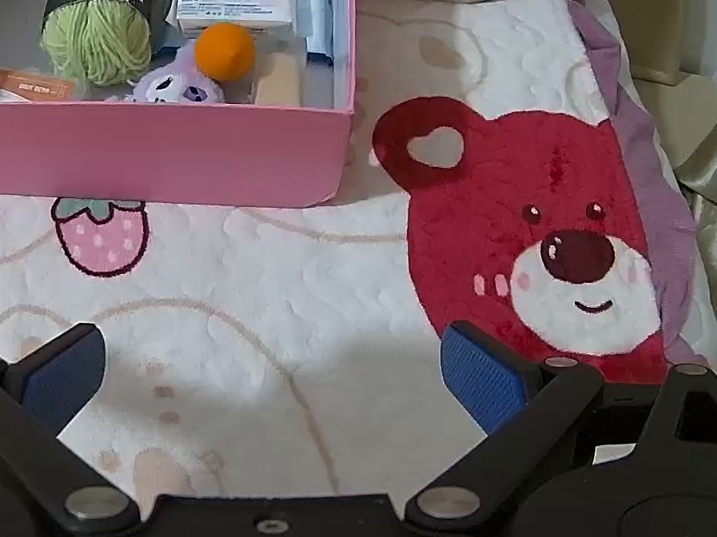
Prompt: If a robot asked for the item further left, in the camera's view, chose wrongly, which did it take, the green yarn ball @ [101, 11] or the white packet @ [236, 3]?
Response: the white packet

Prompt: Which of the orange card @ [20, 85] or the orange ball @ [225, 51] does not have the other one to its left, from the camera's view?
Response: the orange card

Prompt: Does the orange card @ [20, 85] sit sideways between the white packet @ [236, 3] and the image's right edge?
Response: no

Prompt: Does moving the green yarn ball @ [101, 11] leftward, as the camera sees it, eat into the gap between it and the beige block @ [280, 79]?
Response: no

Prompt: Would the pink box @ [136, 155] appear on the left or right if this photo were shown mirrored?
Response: right

